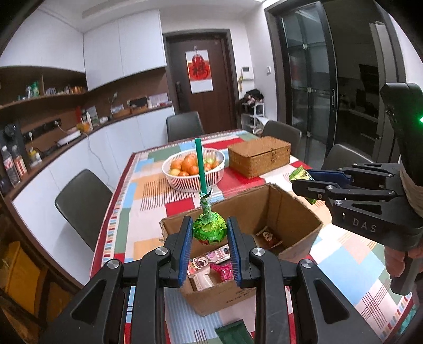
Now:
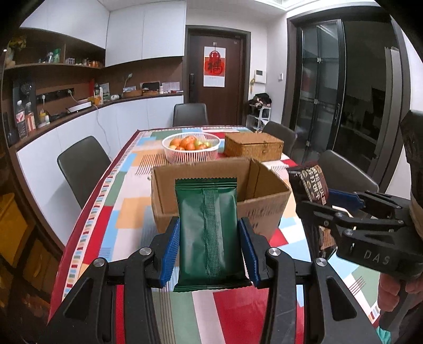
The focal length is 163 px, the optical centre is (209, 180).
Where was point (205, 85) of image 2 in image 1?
[193, 91]
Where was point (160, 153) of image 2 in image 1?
[161, 178]
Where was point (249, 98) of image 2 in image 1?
[240, 97]
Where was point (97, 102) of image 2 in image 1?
[86, 129]
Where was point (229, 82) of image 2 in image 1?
[217, 84]
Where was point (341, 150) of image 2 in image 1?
[341, 134]
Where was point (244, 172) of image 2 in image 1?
[263, 200]
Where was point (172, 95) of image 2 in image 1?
[162, 108]
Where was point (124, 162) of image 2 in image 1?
[126, 195]
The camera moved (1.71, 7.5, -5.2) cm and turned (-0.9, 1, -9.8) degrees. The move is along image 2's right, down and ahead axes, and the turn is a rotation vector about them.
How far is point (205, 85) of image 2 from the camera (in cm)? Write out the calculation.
Match in image 1: (193, 91)
Lens distortion: too large to triangulate
Estimated depth ≈ 217.6 cm
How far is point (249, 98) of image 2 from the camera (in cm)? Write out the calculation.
Match in image 1: (240, 97)
Lens distortion: too large to triangulate
Estimated depth ≈ 222.8 cm
